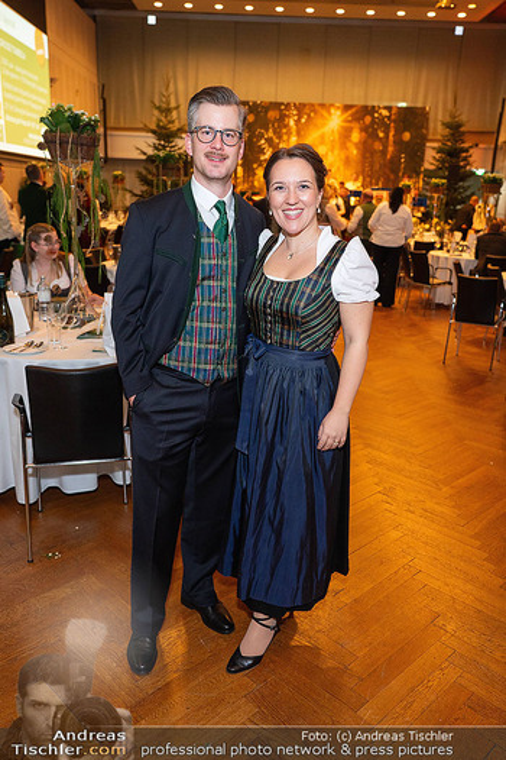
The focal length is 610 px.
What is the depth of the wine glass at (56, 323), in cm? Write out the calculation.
Edge pixels: (53, 303), (56, 349)
True size ≈ 24.4 cm
Size in pixels = √((56 − 53)² + (349 − 303)²) = 46 px
Depth = focal length × true size ÷ size in pixels = 610 × 24.4 ÷ 46 = 323.6 cm
